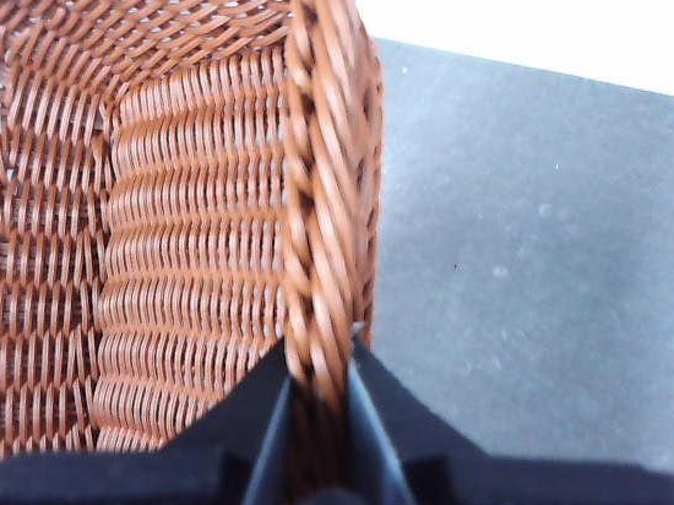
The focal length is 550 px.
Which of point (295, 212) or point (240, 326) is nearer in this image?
point (295, 212)

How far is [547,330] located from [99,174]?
380 mm

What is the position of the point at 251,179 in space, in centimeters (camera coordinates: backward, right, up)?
(-19.3, -3.0, 2.6)

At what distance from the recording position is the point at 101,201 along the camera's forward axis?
9.22 inches

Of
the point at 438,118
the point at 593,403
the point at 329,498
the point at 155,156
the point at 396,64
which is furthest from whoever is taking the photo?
the point at 396,64

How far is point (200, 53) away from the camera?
0.699ft

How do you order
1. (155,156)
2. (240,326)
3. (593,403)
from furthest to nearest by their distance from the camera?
(593,403), (155,156), (240,326)

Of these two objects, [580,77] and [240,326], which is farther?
[580,77]

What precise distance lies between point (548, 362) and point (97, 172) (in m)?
0.376

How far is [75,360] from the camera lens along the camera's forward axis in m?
0.216

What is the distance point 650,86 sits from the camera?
1.963ft

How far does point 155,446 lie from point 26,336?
0.215 feet

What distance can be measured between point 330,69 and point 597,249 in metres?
0.469

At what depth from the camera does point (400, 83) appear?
65.0cm

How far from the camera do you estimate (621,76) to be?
1.978ft

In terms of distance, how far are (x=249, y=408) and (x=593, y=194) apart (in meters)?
0.523

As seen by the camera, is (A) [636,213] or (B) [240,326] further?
(A) [636,213]

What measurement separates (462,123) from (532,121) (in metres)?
0.072

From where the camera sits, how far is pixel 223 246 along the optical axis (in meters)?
0.194

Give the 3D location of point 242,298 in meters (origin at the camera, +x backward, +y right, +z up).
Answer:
(-0.187, -0.032, -0.016)

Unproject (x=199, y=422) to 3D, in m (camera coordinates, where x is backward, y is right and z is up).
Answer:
(-0.089, -0.022, -0.027)

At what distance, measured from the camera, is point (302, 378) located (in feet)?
0.333

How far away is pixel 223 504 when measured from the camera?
0.217 feet
